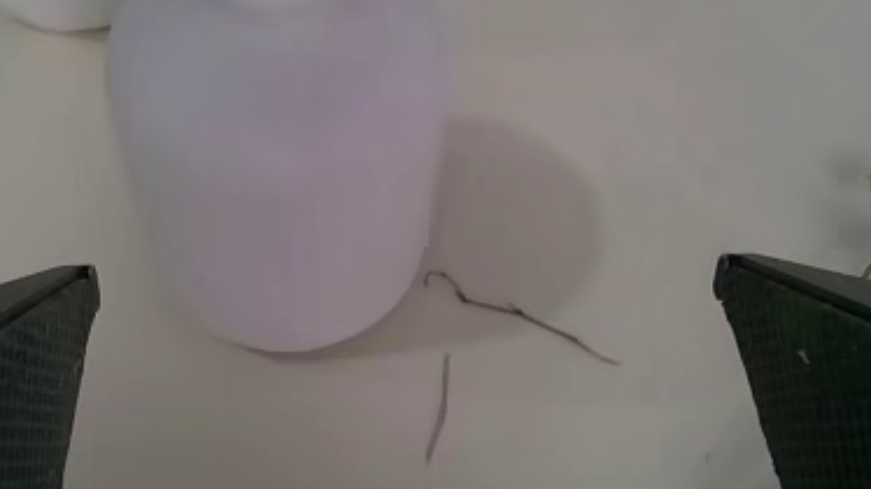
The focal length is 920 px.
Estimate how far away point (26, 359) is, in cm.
8.3
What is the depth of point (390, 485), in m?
0.22
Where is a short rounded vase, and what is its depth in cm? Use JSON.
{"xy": [278, 52], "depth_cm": 17.5}
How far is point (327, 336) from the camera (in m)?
0.23
